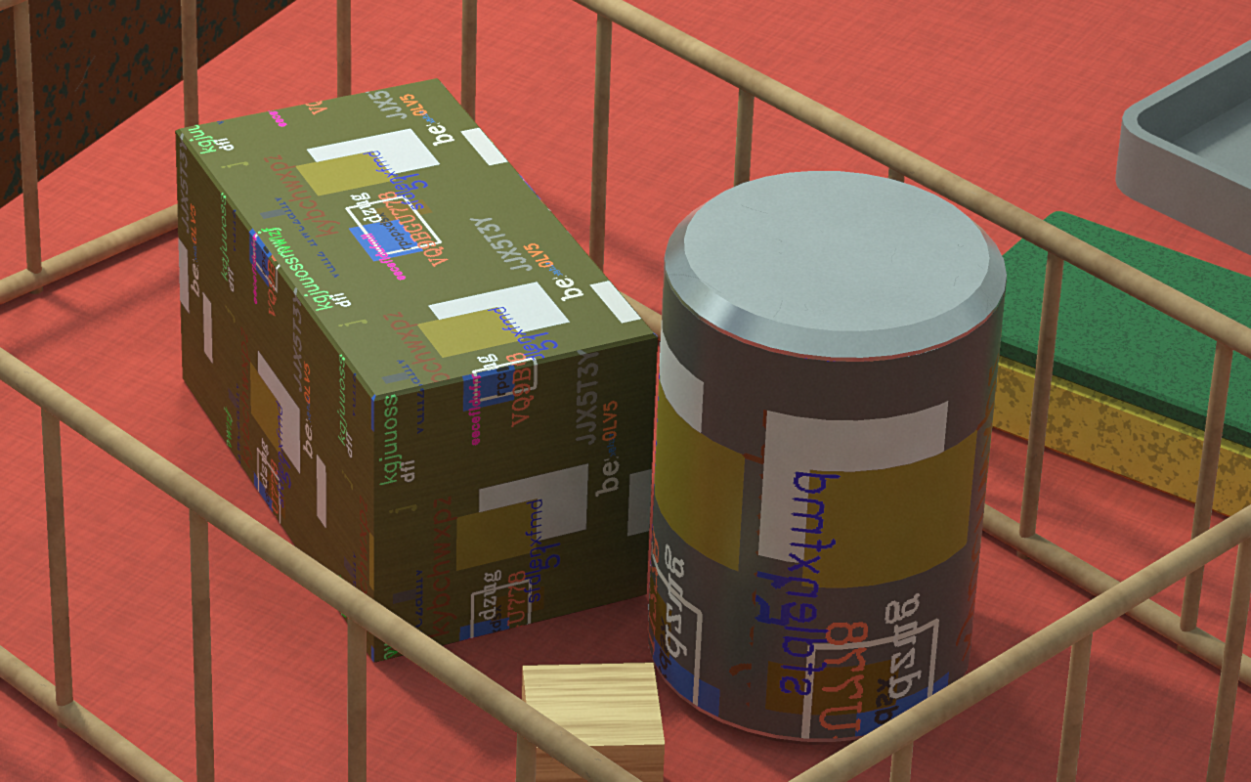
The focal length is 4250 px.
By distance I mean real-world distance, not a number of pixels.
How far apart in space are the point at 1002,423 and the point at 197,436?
199 mm

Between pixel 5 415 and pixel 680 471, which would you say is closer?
pixel 680 471

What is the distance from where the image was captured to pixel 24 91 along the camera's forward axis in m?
1.063

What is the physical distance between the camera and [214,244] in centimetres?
101.5

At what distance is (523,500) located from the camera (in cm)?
96.3

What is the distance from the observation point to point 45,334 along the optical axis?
1.080m

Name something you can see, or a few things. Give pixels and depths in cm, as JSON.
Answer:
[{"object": "block", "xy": [600, 715], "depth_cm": 91.1}, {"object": "can", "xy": [821, 452], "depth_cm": 90.2}]

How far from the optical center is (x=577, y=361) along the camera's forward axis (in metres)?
0.948

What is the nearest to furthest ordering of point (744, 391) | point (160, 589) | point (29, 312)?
point (744, 391)
point (160, 589)
point (29, 312)

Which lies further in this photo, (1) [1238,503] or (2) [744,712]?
(1) [1238,503]

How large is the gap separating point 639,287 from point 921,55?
15.3 centimetres

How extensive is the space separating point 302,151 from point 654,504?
135 mm

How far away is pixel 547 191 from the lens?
3.766 feet

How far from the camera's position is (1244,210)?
3.698 ft

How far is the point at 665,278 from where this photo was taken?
916 millimetres

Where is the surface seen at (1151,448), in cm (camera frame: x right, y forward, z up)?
(12.8, 103.1, -1.4)

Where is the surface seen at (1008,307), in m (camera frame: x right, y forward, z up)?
(0.095, 1.054, 0.021)

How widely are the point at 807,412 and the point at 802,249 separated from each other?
0.040 meters
